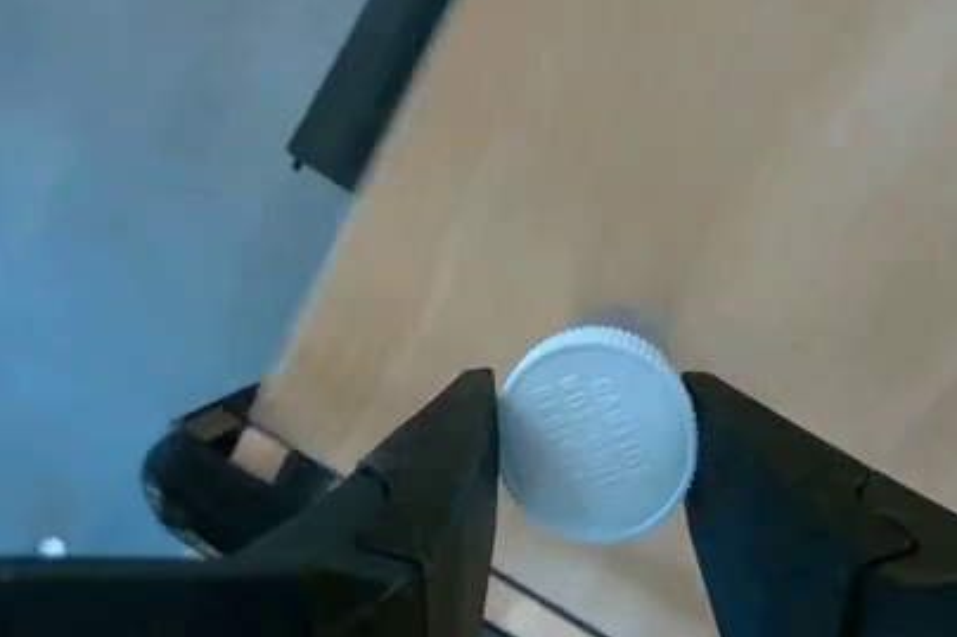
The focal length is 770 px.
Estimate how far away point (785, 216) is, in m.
0.15
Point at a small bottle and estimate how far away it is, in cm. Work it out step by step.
Position in the image: (595, 432)
Edge pixels: (598, 325), (598, 543)
Apparent span = 543 − 325 = 218 px
True span ≈ 2.7 cm
Depth = focal length × true span / apparent span = 770 × 2.7 / 218 = 9.5 cm
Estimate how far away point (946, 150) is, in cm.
14.9
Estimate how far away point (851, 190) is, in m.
0.15
